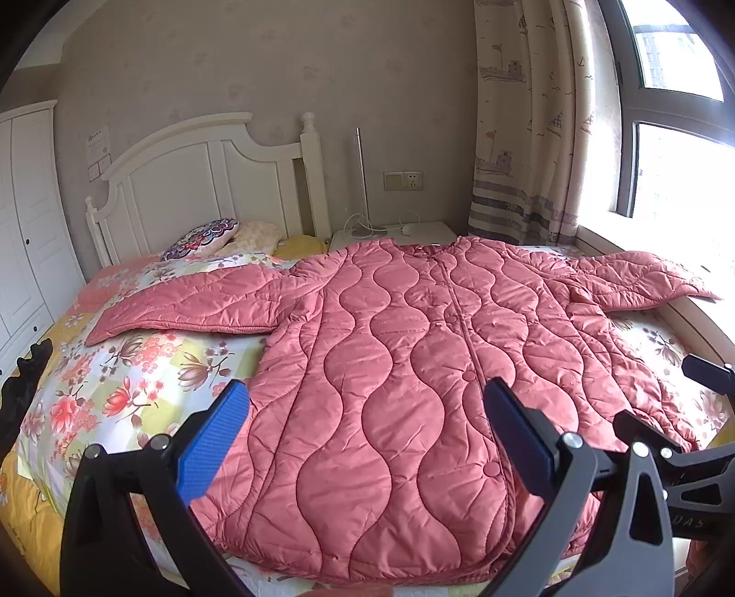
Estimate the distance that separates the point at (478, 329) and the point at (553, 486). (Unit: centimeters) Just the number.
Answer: 30.5
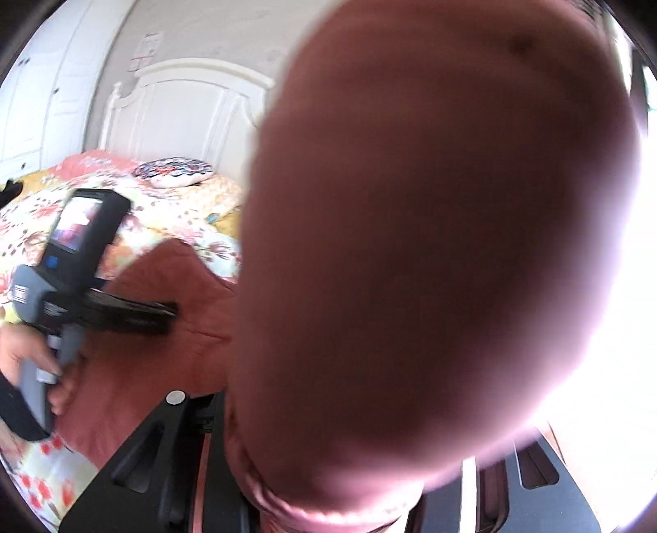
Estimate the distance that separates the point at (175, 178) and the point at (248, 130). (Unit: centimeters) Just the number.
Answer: 44.0
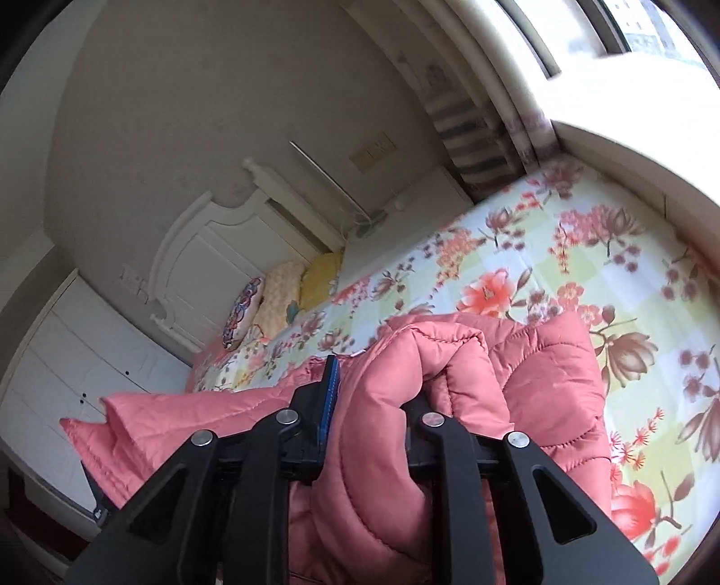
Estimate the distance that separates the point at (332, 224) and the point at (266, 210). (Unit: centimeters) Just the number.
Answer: 30.9
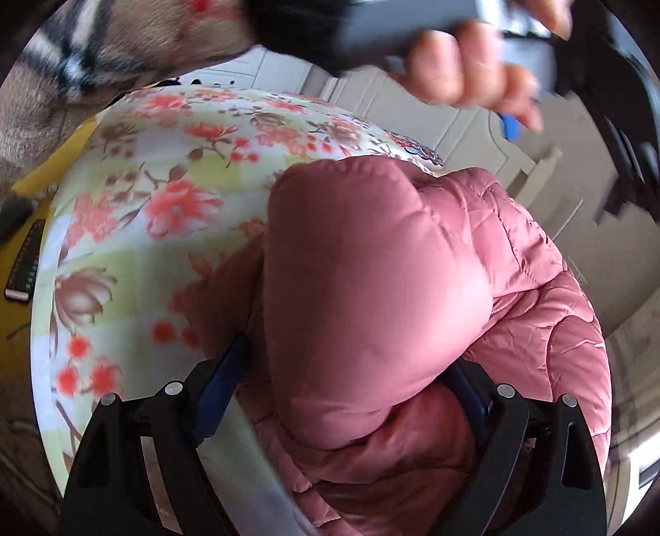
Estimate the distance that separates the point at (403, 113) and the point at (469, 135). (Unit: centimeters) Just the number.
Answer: 44.4
